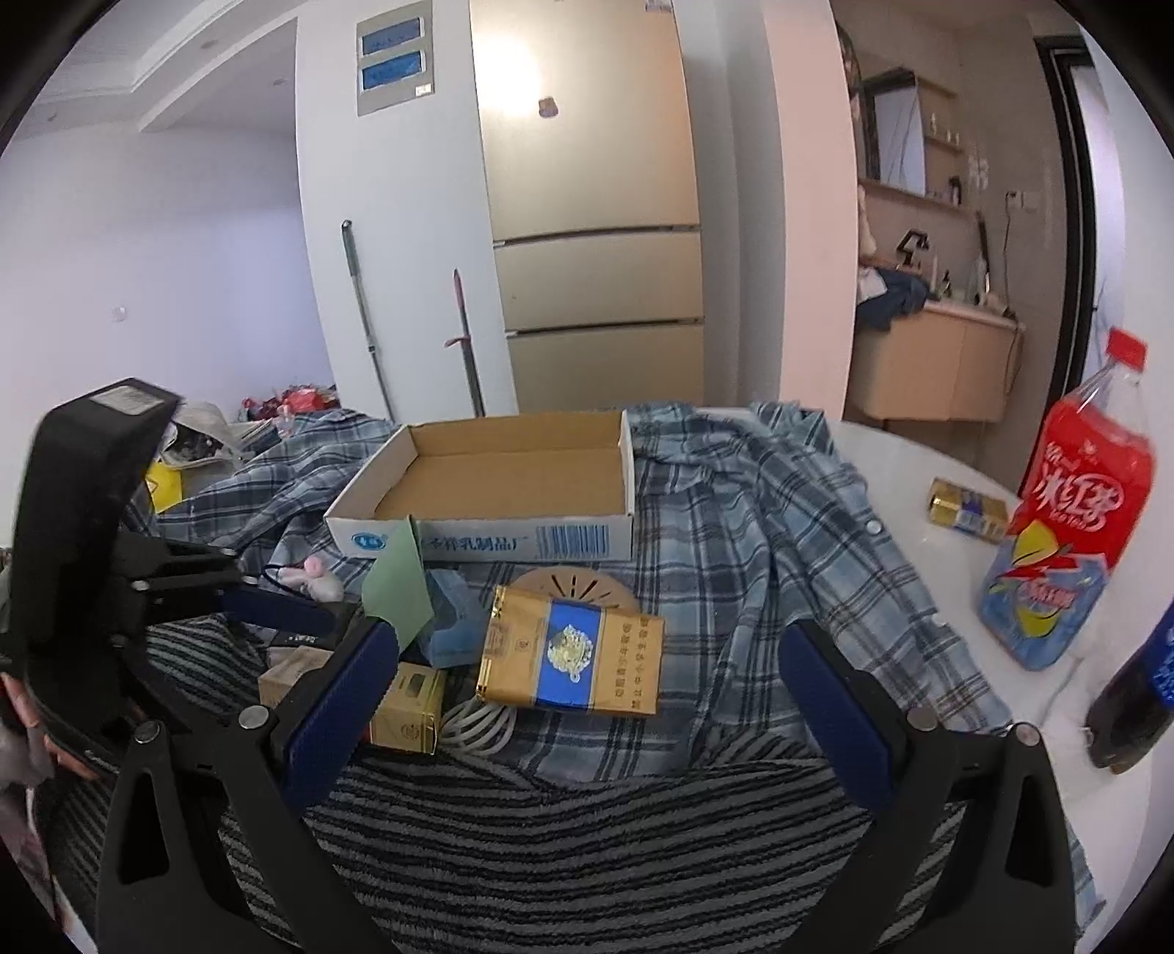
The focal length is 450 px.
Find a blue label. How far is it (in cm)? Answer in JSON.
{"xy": [572, 630], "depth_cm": 20.8}
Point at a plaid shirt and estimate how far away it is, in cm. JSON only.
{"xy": [760, 531], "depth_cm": 30.9}
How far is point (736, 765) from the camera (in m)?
0.14
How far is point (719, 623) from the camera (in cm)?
26.2
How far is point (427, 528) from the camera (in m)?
0.31
